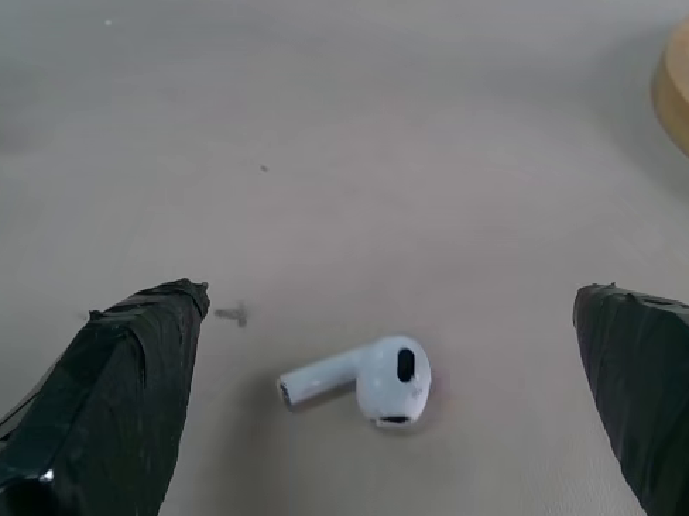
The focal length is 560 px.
Let me know the depth of the point at (264,251).
1) 9 cm
2) 16 cm
2

how far away is the point at (684,216) from the white earbud located at (369,379)
1) 11 cm
2) 6 cm
1

In terms of distance from the camera, does the white earbud located at (369,379) exceed the point at (132,308)?
1) No
2) Yes
2

closer one? the point at (684,216) / the point at (123,305)
1) the point at (123,305)
2) the point at (684,216)
1

Is the point at (113,430) more in the foreground than the point at (188,216)?
1) No
2) Yes
2

Where along the depth axis is the point at (421,186), counting from the camera?
1) 30 cm
2) 17 cm
2

